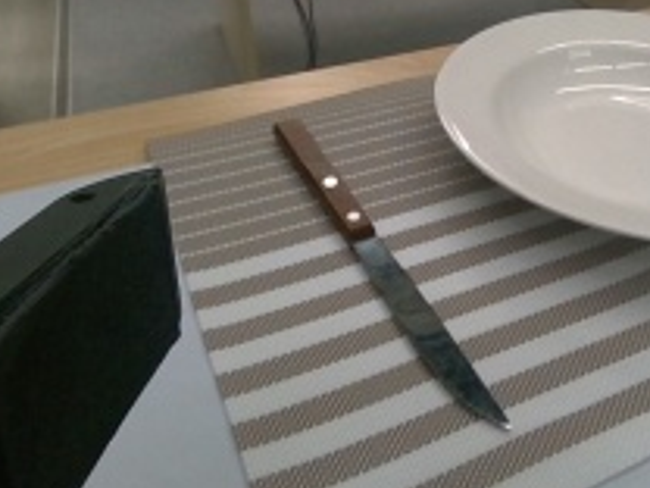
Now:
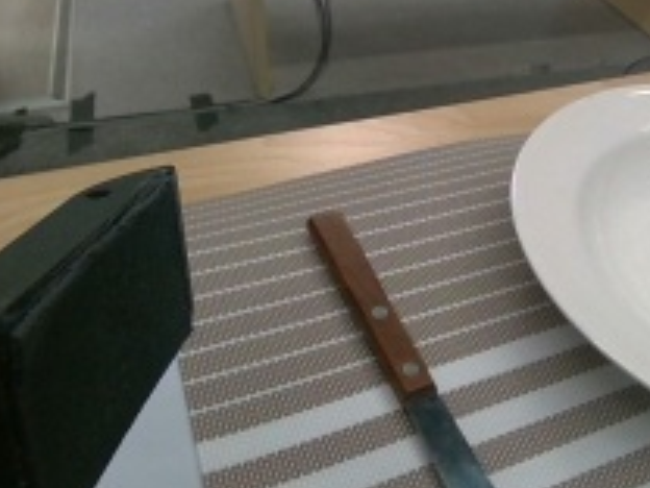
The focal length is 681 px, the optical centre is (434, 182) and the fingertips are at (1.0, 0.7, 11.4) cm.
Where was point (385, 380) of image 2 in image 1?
[335, 229]
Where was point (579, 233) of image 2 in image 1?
[494, 119]
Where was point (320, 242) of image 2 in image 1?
[284, 142]
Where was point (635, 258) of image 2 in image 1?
[545, 140]
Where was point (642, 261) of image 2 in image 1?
[550, 142]
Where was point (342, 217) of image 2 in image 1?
[302, 124]
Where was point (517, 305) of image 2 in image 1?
[447, 178]
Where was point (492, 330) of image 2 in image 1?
[425, 195]
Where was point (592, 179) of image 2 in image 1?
[506, 82]
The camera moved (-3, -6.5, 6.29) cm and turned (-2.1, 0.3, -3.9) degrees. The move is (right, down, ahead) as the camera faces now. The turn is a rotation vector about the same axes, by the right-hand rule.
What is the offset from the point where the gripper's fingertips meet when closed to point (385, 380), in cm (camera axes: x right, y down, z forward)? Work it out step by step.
In image 1: (335, 229)
Lens distortion: small
With the camera's turn undone = (335, 229) rotated by (2.1, -0.3, 3.9) degrees = (329, 197)
Parallax in y = 197 - 380 = -183 px
Pixels from centre = 197 - 182 = 15 px
Depth = (focal length * move down - pixels from centre * move ahead) / parallax = (681 * (-6.5) - 15 * 6.29) / (-183) = (-4426.5 - 94.35) / (-183) = -4520.85 / (-183) = 24.7 cm
Right of the camera = (x - centre x) * depth / focal length = (385 - 434) * 24.7 / 681 = -1.8 cm
Down from the camera = (y - centre y) * depth / focal length = (380 - 182) * 24.7 / 681 = 7.2 cm
From the fingertips = (right, down, depth) - fingertips = (-1.8, 7.2, 24.7) - (1.0, 0.7, 11.4) = (-2.8, 6.5, 13.3) cm
Between the fingers? no
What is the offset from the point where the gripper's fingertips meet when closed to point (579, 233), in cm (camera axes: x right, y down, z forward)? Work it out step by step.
In image 1: (494, 119)
Lens distortion: small
With the camera's turn undone = (494, 119) rotated by (2.1, -0.3, 3.9) degrees = (496, 98)
Parallax in y = 98 - 233 = -135 px
Pixels from centre = 98 - 182 = -84 px
Depth = (focal length * move down - pixels from centre * move ahead) / parallax = (681 * (-6.5) - (-84) * 6.29) / (-135) = (-4426.5 - (-528.36)) / (-135) = -3898.14 / (-135) = 28.9 cm
Right of the camera = (x - centre x) * depth / focal length = (579 - 434) * 28.9 / 681 = 6.2 cm
Down from the camera = (y - centre y) * depth / focal length = (233 - 182) * 28.9 / 681 = 2.2 cm
From the fingertips = (right, down, depth) - fingertips = (6.2, 2.2, 28.9) - (1.0, 0.7, 11.4) = (5.2, 1.5, 17.5) cm
Between the fingers? no
